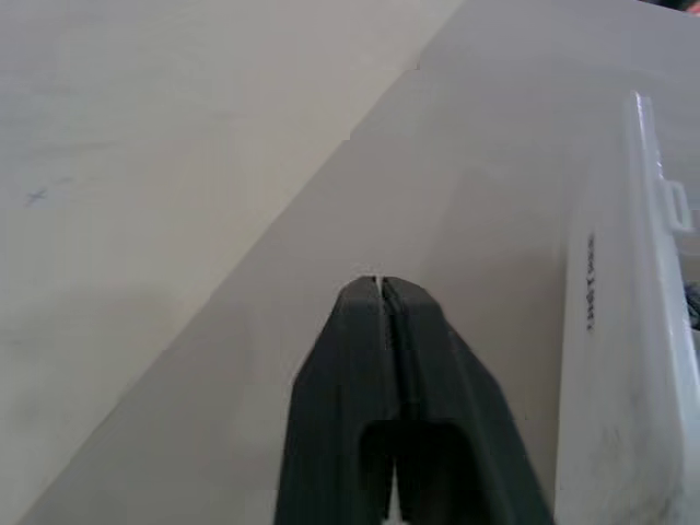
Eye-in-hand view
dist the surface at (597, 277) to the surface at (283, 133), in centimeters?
17.8 cm
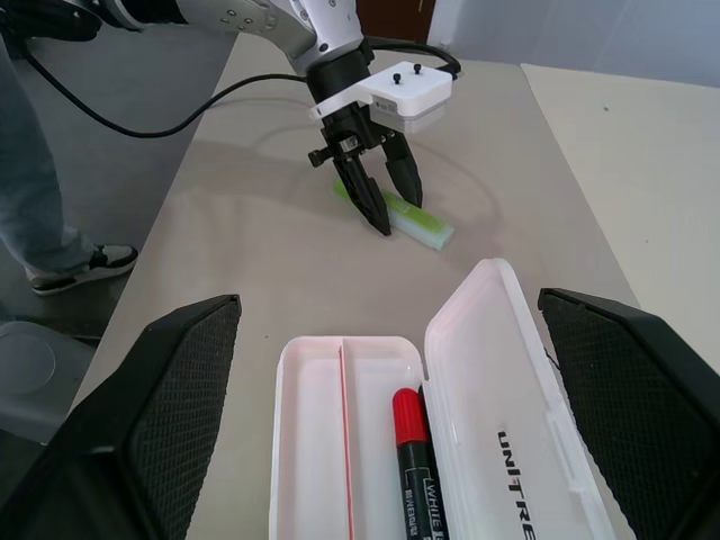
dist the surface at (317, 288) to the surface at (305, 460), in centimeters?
11.6 cm
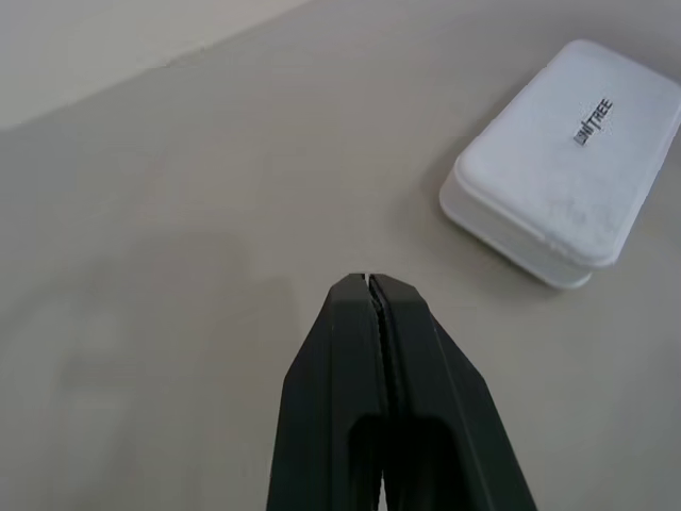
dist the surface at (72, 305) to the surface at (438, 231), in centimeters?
14.3 cm
